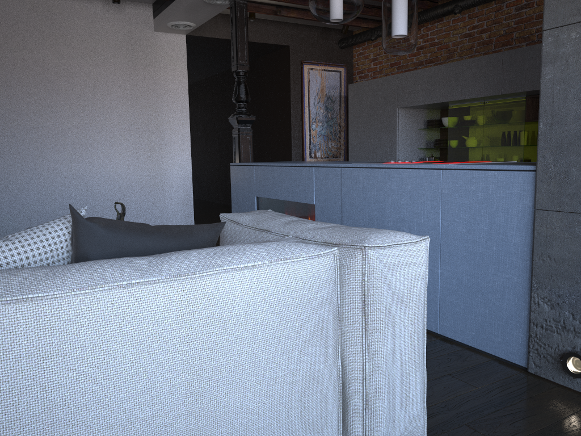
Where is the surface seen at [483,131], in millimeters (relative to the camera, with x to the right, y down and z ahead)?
(2020, -941, 5276)

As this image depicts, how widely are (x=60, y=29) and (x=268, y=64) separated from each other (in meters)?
3.01

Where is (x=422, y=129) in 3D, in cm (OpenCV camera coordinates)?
(160, -111, 611)

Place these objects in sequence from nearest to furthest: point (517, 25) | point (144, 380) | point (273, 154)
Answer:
point (144, 380)
point (517, 25)
point (273, 154)

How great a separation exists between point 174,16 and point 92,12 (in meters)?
1.03

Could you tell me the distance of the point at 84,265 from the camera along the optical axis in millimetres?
1151

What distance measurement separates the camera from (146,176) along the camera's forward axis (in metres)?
6.22

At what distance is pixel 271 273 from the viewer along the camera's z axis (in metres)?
1.27

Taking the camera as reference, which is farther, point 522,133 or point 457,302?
point 522,133

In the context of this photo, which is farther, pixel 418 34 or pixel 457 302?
pixel 418 34

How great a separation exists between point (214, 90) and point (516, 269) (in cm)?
825

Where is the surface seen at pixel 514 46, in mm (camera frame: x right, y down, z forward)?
(2355, -1834, 5294)

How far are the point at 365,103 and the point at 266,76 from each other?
1989 millimetres

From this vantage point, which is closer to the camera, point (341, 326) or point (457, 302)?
point (341, 326)

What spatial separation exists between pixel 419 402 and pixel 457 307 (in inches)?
36.2

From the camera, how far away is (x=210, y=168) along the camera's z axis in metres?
10.0

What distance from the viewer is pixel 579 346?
1856mm

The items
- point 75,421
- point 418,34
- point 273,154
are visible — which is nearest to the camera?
point 75,421

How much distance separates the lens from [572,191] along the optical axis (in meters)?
1.83

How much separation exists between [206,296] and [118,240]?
342 millimetres

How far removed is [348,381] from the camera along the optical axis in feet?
4.80

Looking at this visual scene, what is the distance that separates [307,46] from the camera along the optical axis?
7.19 meters

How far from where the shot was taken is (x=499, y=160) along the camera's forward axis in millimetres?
5140
